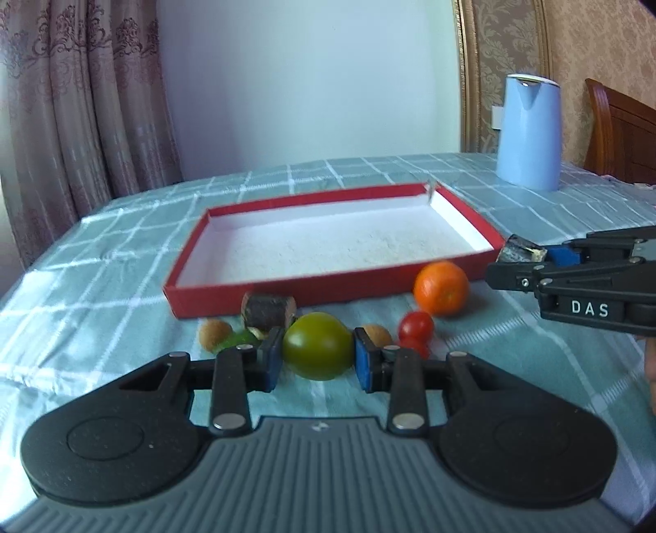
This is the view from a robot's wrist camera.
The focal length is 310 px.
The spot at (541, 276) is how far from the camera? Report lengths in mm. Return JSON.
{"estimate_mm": 134}
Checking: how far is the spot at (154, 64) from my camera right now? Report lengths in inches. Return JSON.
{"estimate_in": 39.8}
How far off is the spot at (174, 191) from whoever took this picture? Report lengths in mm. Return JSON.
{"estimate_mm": 630}
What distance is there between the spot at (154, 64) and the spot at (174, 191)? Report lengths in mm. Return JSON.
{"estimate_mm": 908}
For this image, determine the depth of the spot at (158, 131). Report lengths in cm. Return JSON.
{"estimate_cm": 112.7}
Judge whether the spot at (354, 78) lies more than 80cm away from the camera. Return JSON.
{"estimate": true}
